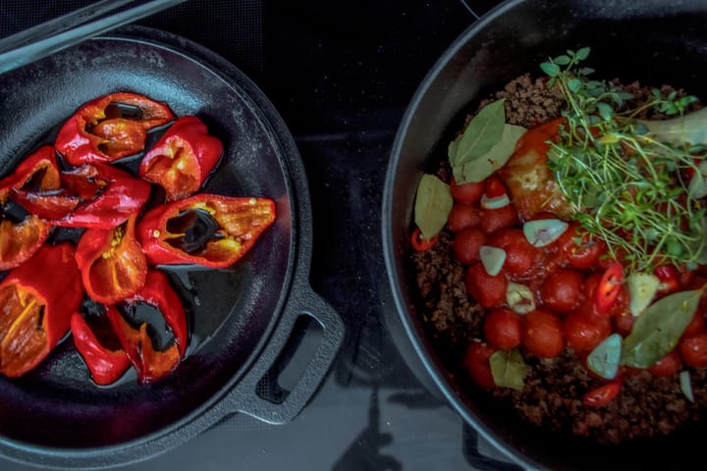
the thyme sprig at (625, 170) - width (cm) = 9
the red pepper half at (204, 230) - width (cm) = 4
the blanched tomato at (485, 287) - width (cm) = 3
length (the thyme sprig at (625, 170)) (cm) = 13
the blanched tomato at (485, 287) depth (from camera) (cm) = 53
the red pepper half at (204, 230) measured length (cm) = 8
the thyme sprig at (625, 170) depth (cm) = 51
